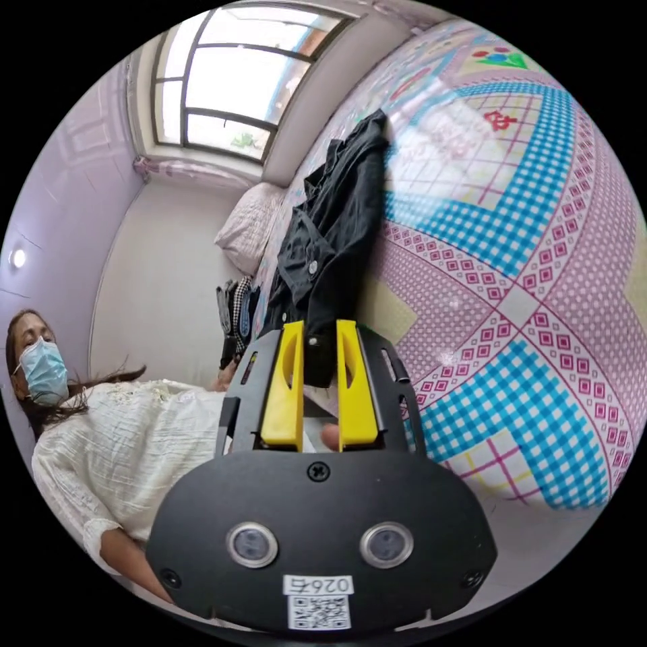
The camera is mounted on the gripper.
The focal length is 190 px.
Ranking the spot at pixel column 239, row 192 and the spot at pixel column 191, row 446 by distance from the camera, which comes out farther?
A) the spot at pixel column 191, row 446
B) the spot at pixel column 239, row 192
Answer:
B
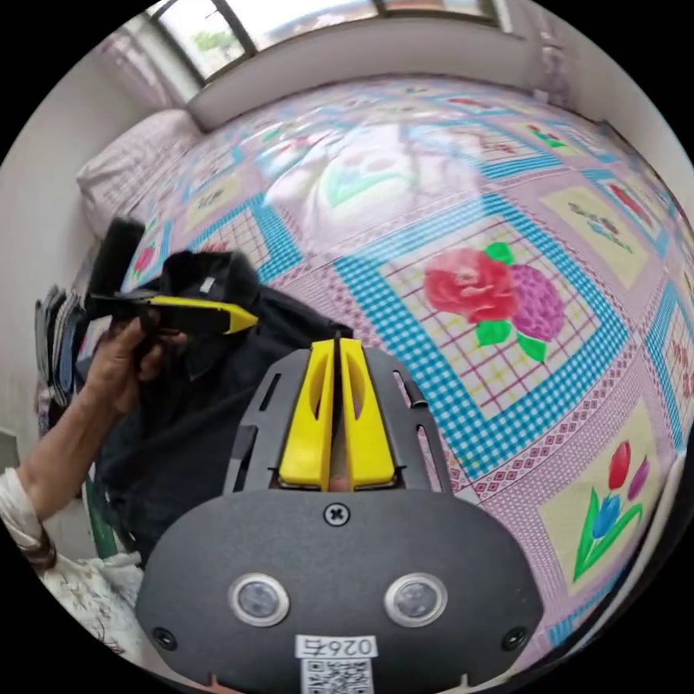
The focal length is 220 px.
Ranking the spot at pixel column 352, row 173 and the spot at pixel column 442, row 424 by distance from the camera, which comes out farther?
A) the spot at pixel column 352, row 173
B) the spot at pixel column 442, row 424
Answer:
A
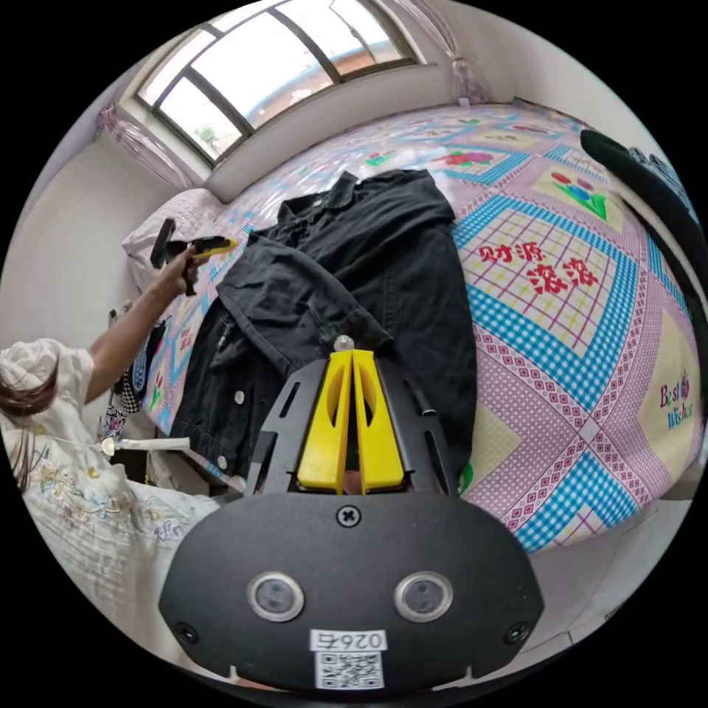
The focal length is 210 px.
Ranking the spot at pixel column 482, row 359 and the spot at pixel column 184, row 322 by distance from the camera, which comes out farther?
A) the spot at pixel column 184, row 322
B) the spot at pixel column 482, row 359
Answer:
A
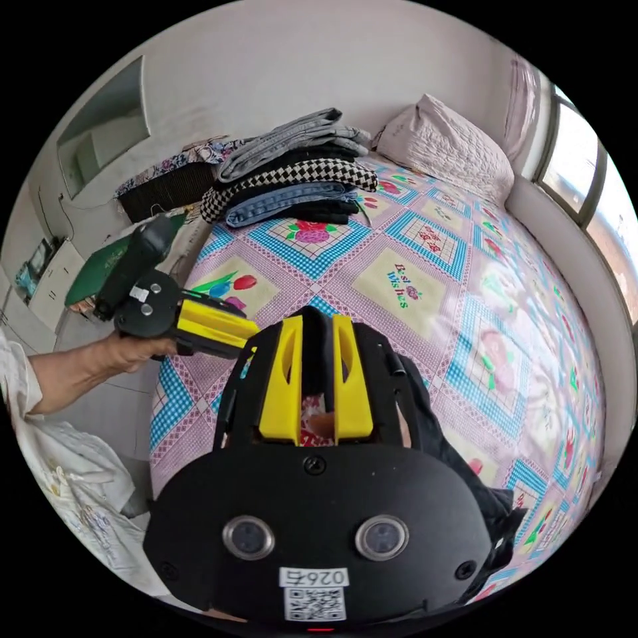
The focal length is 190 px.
Ranking the spot at pixel column 267, row 393 and the spot at pixel column 388, row 331 by distance from the camera, which comes out farther?
A) the spot at pixel column 267, row 393
B) the spot at pixel column 388, row 331
Answer:
B
